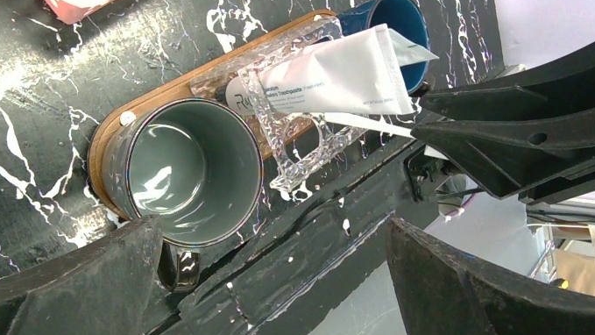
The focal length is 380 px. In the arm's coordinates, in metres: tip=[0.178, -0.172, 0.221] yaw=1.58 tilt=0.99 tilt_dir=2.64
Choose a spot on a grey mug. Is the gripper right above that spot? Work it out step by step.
Grey mug: pixel (182, 156)
Where the gripper would land: (139, 191)
Gap right in the image ≈ 0.034 m
Gap up in the image ≈ 0.026 m
Image right, in the arm's axes = (cos(yaw), sin(yaw)) = (cos(1.58), sin(1.58)) = (-0.009, 1.000)
Image up, in the arm's axes = (-sin(yaw), cos(yaw)) = (-1.000, -0.009)
Move = gap right × image right + gap up × image up = 0.034 × (-0.009, 1.000) + 0.026 × (-1.000, -0.009) = (-0.026, 0.034) m
New position = tip + move = (0.178, -0.172) + (-0.026, 0.034) = (0.152, -0.138) m
Length of the move = √((-0.026)² + 0.034²) = 0.043 m
Lined up (within 0.02 m)? 0.043 ≥ 0.02, so no
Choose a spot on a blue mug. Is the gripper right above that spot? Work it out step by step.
Blue mug: pixel (392, 10)
Where the gripper would land: (139, 191)
Gap right in the image ≈ 0.211 m
Gap up in the image ≈ 0.162 m
Image right, in the arm's axes = (cos(yaw), sin(yaw)) = (cos(1.58), sin(1.58)) = (-0.009, 1.000)
Image up, in the arm's axes = (-sin(yaw), cos(yaw)) = (-1.000, -0.009)
Move = gap right × image right + gap up × image up = 0.211 × (-0.009, 1.000) + 0.162 × (-1.000, -0.009) = (-0.164, 0.210) m
New position = tip + move = (0.178, -0.172) + (-0.164, 0.210) = (0.014, 0.038) m
Length of the move = √((-0.164)² + 0.210²) = 0.266 m
Lined up (within 0.02 m)? 0.266 ≥ 0.02, so no
